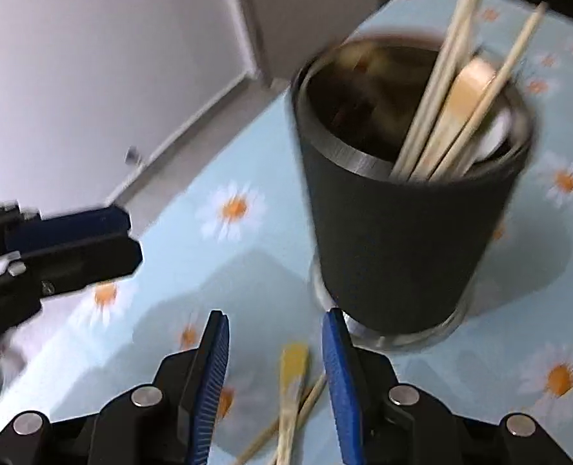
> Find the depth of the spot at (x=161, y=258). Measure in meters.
0.321 m
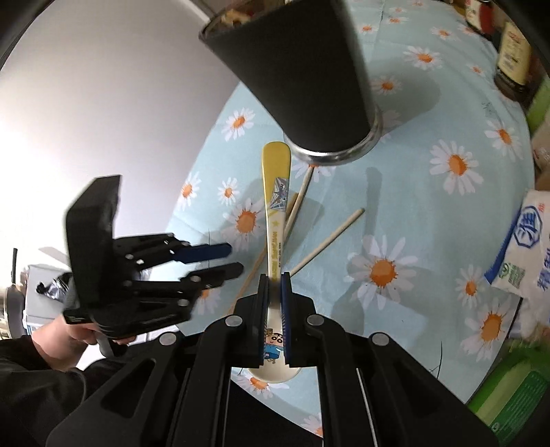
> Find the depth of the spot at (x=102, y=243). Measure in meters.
0.106 m
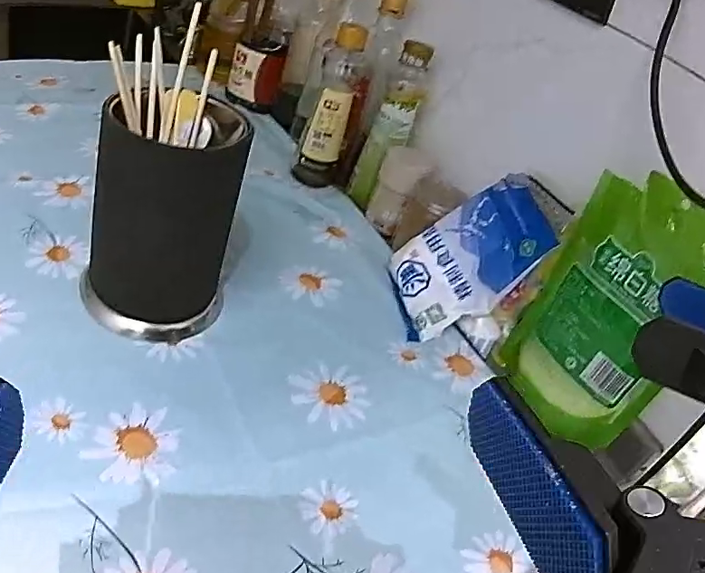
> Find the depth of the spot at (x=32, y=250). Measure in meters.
0.431 m
